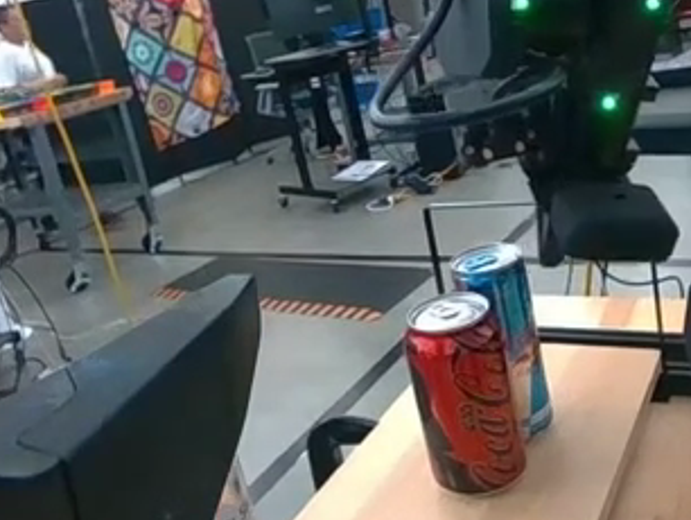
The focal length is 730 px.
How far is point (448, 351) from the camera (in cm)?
45.2
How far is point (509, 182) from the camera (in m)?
4.320
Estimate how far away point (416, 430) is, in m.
0.569
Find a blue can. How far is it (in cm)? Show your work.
Location: (488, 267)
Endpoints: (478, 247), (550, 401)
Apparent span = sqrt((550 - 478)^2 + (401 - 247)^2) = 170 px
True span: about 12.6 cm
Depth = focal length * true span / apparent span = 730 * 12.6 / 170 = 54.1 cm
